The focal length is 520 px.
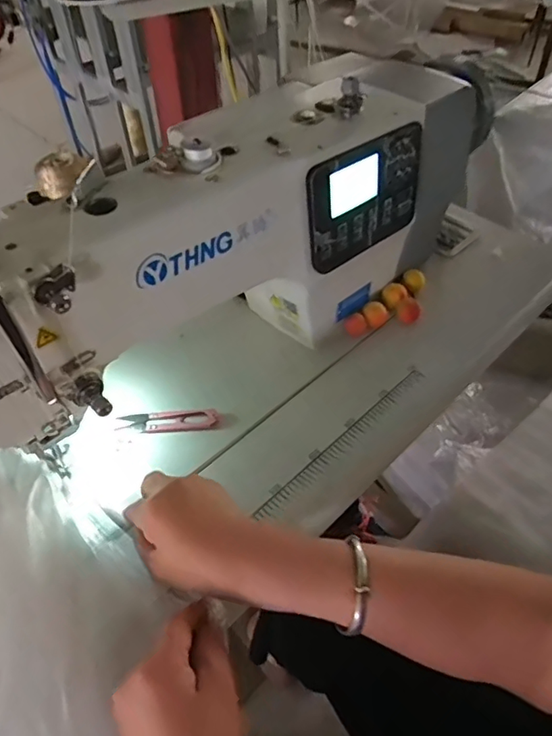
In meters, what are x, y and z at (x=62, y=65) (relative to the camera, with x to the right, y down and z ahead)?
(-0.686, -0.974, 1.705)

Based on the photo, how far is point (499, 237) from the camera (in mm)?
680

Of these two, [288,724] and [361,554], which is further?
[288,724]

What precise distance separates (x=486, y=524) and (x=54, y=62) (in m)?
1.86

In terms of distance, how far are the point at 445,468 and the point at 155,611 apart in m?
0.80

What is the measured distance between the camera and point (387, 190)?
1.600ft

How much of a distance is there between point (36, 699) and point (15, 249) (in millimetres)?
278

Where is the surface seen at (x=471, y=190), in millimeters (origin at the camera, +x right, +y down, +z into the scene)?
(620, -559, 1618)

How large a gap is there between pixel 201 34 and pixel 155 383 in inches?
28.67

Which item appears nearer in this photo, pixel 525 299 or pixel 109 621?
pixel 109 621

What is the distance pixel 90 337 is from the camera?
0.37 metres

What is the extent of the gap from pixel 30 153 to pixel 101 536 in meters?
2.29

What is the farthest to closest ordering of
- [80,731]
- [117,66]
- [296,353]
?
[117,66], [296,353], [80,731]

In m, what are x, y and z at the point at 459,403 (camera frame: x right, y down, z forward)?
(0.363, 0.071, 1.013)

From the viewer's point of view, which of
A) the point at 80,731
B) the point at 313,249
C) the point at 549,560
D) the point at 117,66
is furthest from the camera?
the point at 117,66

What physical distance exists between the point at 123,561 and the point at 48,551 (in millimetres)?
56

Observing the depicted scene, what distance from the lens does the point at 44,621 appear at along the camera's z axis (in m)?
0.36

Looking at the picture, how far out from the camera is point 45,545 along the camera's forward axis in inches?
16.07

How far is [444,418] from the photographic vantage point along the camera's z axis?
1012 millimetres

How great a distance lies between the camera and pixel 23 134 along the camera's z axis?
237.1cm

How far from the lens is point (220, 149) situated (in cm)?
42.1

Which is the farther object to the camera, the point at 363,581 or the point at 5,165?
the point at 5,165

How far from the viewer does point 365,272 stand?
1.962 ft
